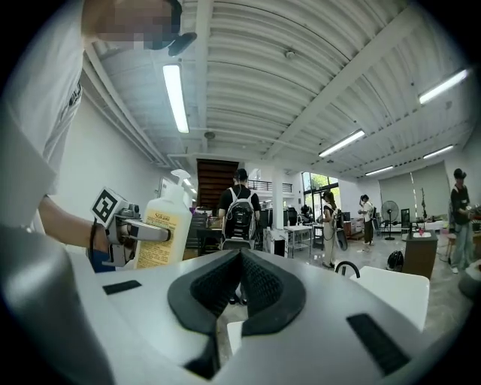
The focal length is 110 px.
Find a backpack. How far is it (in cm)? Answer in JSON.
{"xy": [239, 223], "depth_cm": 118.2}
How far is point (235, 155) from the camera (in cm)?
290.8
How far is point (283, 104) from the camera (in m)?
1.53
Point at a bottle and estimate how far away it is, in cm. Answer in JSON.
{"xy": [169, 213], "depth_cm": 19.4}
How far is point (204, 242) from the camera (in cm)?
245.0
